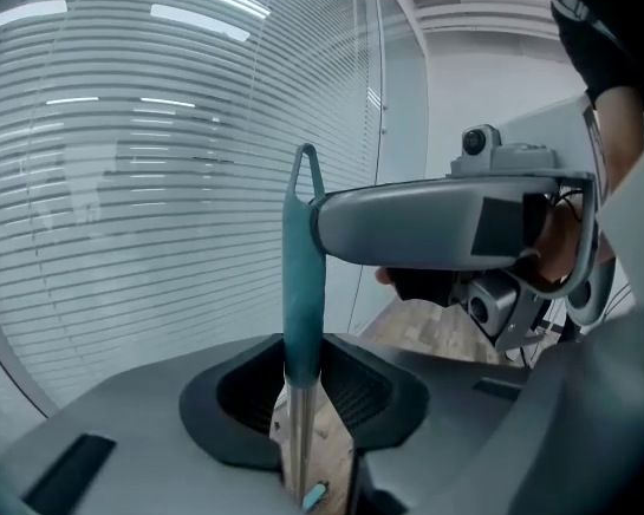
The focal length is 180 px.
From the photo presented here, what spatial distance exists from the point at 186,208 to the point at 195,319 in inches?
8.53

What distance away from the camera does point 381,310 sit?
133.4cm

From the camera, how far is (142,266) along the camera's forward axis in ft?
0.661

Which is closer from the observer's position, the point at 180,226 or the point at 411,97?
the point at 180,226

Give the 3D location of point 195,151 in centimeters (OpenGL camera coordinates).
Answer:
(-20.1, 17.1, -21.8)

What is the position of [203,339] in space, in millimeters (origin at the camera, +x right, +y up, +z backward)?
(-248, -181, -318)

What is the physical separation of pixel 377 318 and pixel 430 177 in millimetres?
1302

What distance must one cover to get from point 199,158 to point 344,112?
44.4cm

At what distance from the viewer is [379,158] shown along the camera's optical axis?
0.672 metres

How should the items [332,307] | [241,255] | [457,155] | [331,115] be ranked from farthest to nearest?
1. [457,155]
2. [332,307]
3. [331,115]
4. [241,255]

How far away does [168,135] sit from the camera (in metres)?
0.176

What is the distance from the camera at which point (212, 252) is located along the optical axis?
29.2 centimetres

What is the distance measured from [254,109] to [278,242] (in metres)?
0.289

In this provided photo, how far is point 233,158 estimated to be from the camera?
10.62 inches

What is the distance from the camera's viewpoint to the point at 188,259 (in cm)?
26.1

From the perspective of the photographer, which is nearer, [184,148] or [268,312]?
[184,148]

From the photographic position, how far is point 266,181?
1.102 ft

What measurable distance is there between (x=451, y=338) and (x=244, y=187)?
1491mm

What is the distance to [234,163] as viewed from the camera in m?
0.274

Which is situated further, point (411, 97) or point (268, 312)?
point (411, 97)

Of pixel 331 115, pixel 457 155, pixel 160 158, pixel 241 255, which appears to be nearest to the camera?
pixel 160 158

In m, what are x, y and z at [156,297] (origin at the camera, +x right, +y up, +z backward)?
(-0.279, -0.073, -0.229)

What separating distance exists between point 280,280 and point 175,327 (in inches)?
10.27
